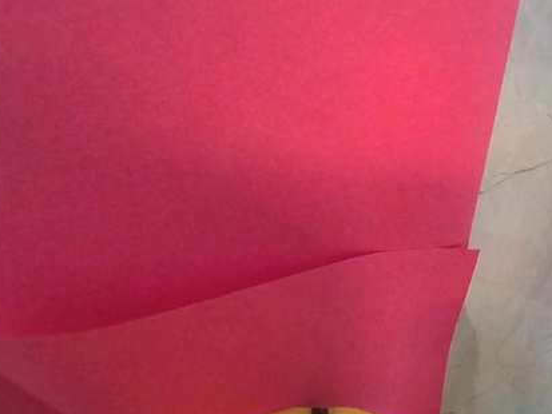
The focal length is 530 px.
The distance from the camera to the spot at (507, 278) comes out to 11.7 centimeters.
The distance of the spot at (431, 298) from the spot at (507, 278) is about 2.6 centimeters.
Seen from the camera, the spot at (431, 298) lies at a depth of 10.3 centimeters.
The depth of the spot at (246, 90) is 7.4 centimeters.
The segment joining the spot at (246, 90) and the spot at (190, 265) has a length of 2.6 centimeters.
